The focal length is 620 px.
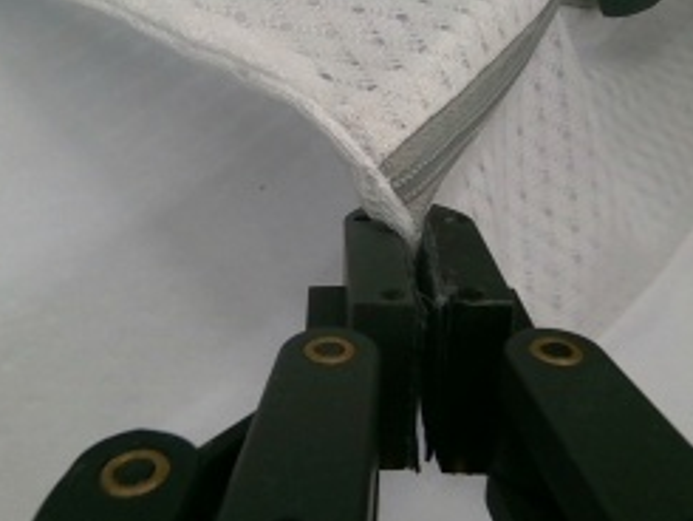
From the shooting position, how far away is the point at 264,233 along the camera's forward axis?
13.8 centimetres

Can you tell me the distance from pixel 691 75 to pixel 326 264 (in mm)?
152

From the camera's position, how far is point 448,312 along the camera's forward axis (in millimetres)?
80

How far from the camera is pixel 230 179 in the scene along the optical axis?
0.457 feet

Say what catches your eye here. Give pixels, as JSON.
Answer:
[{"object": "mesh bag", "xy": [338, 4]}]

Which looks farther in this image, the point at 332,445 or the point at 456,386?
the point at 456,386

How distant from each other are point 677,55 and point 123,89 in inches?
7.10

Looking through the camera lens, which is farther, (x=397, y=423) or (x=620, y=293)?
(x=620, y=293)

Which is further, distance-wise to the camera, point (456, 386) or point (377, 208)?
point (377, 208)

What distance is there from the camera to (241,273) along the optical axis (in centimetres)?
13.4

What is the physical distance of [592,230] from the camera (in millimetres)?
167

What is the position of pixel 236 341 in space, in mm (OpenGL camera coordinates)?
(-23, -17, -130)

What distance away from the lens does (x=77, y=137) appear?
0.131 metres

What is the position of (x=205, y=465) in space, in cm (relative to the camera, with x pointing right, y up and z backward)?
(-1.4, -2.1, -6.3)

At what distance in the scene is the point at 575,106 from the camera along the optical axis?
0.587ft

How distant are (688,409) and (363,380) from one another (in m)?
0.137

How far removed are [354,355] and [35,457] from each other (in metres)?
0.073

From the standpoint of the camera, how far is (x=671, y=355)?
170 millimetres
